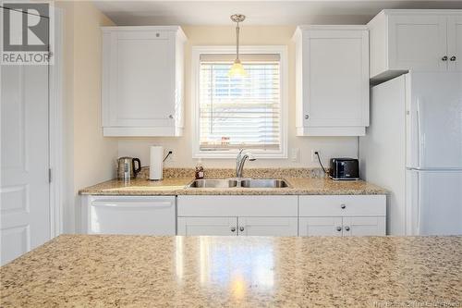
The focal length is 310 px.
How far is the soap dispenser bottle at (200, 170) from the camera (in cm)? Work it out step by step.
Edge pixels: (199, 159), (199, 179)
Real span ≈ 18.7 cm
Span in pixels = 179 - 159 = 20 px
Distance = focal length · real span / span in pixels = 310 · 18.7 / 20 = 289.9 cm
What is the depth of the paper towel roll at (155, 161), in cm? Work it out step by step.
Edge pixels: (156, 145), (155, 180)
Real span ≈ 31.2 cm
Span in pixels = √((156 - 155)² + (180 - 145)²) = 35 px
Distance = focal length · real span / span in pixels = 310 · 31.2 / 35 = 276.3 cm
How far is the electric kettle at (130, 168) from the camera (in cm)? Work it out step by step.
Edge pixels: (117, 168), (141, 168)
Real span ≈ 22.5 cm
Span in pixels = 141 - 117 = 24 px
Distance = focal length · real span / span in pixels = 310 · 22.5 / 24 = 290.6 cm
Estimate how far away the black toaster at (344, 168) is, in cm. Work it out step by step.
Edge pixels: (329, 169), (359, 168)
Real span ≈ 26.9 cm
Span in pixels = √((359 - 329)² + (169 - 168)²) = 30 px
Distance = focal length · real span / span in pixels = 310 · 26.9 / 30 = 278.0 cm
